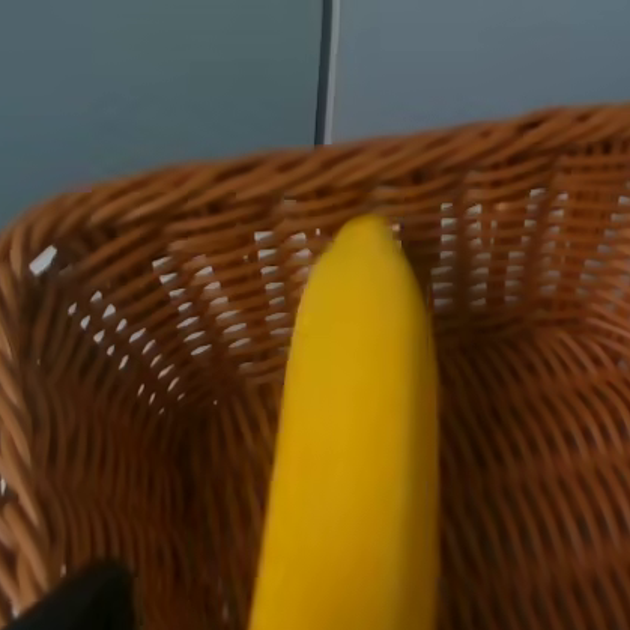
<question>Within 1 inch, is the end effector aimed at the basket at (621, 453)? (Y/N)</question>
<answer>N</answer>
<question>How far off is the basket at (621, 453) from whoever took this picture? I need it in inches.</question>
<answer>It's 9.1 inches away.</answer>
